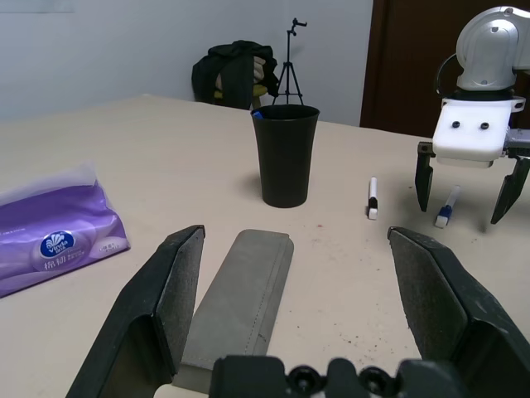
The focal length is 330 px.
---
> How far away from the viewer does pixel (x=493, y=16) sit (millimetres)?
Approx. 267 mm
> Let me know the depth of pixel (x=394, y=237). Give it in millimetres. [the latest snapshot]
Approx. 113 mm
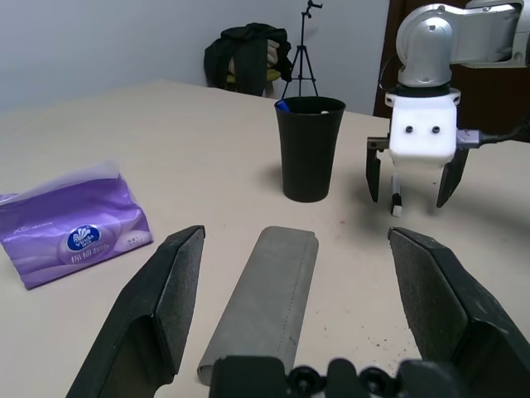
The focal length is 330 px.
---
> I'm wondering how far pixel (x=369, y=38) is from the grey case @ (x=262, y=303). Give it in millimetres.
Approx. 2176 mm
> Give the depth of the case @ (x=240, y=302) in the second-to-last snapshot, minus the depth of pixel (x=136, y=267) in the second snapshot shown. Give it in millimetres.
-71 mm
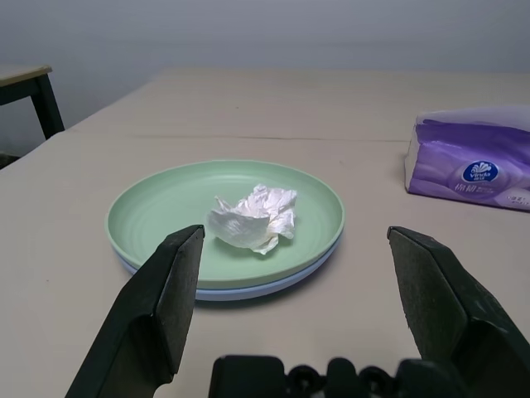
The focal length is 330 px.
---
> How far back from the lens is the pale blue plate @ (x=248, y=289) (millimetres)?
Approx. 203 mm
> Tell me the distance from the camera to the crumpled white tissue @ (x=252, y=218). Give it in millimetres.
Approx. 224 mm
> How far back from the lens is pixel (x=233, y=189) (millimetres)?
Approx. 328 mm
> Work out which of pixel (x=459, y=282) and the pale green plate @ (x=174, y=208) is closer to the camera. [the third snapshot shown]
Pixel (x=459, y=282)
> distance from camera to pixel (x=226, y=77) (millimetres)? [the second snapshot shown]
Approx. 1708 mm
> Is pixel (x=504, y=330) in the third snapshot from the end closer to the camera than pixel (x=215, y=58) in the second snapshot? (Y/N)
Y
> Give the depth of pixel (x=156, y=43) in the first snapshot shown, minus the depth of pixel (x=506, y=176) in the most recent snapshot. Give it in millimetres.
1270 mm
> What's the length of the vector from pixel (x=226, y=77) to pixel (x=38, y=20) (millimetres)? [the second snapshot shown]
Approx. 829 mm
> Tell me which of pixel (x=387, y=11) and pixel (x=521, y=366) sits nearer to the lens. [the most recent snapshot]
Pixel (x=521, y=366)
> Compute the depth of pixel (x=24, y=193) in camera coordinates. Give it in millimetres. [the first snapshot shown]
Approx. 298 mm
